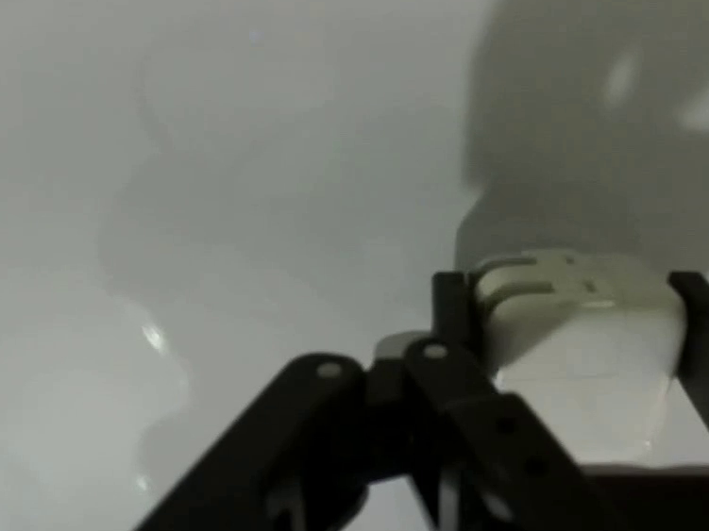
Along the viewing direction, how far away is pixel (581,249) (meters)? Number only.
0.189
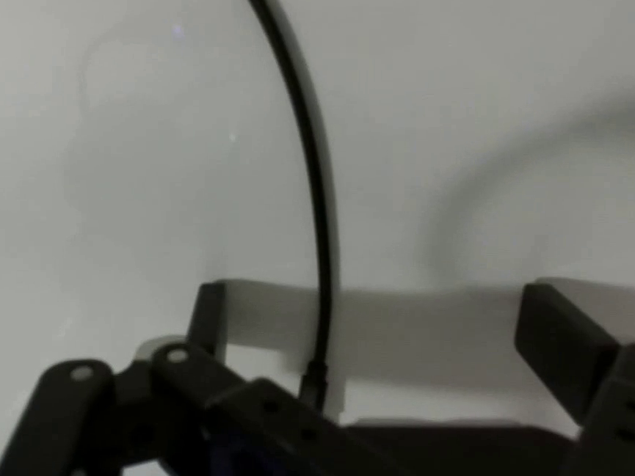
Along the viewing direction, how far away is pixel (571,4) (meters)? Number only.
0.152
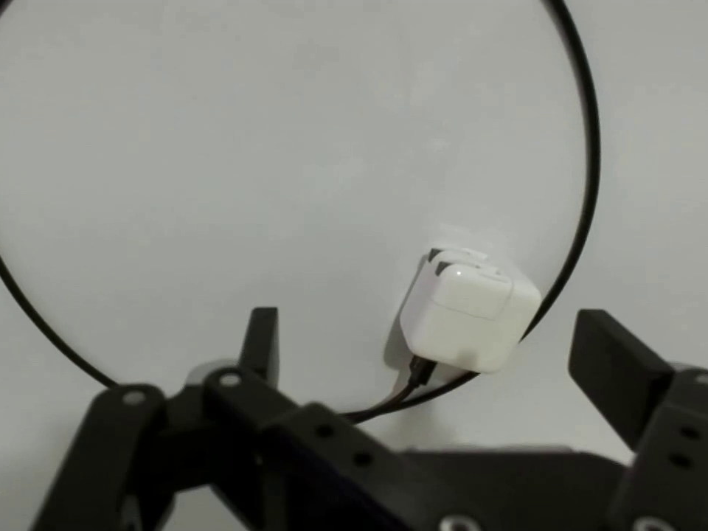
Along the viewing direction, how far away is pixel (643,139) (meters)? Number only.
0.235
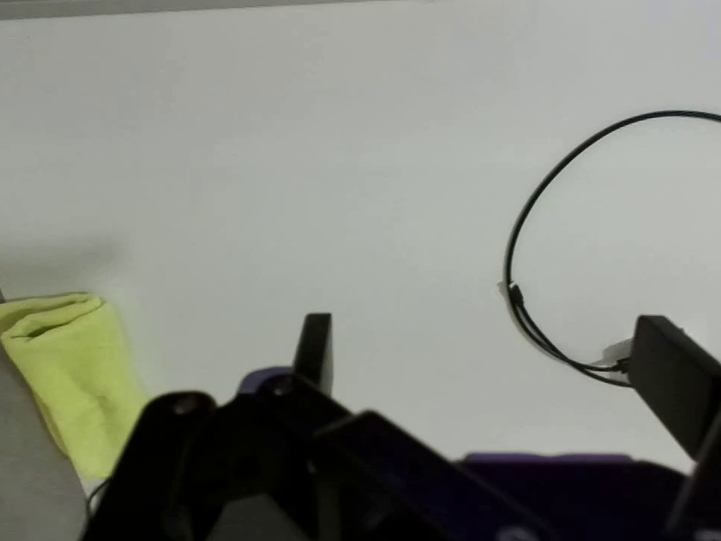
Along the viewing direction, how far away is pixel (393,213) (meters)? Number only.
0.463
